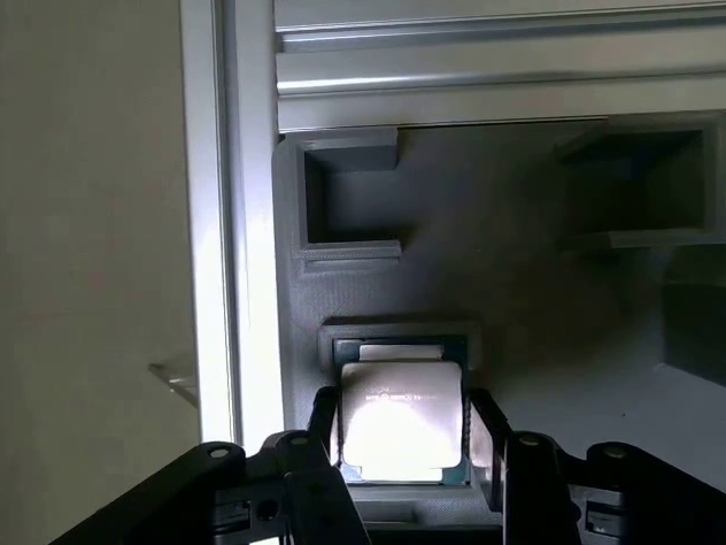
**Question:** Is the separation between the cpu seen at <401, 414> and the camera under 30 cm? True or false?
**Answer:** true

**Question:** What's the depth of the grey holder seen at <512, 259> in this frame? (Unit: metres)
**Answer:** Looks like 0.168 m.

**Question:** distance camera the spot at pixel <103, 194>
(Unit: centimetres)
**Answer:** I'd estimate 101.7 cm.

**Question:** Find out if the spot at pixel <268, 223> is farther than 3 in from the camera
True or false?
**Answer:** true

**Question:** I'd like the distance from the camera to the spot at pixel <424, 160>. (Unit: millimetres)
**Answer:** It's roughly 169 mm from the lens.

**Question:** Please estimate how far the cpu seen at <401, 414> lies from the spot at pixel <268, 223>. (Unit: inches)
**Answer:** roughly 3.4 in

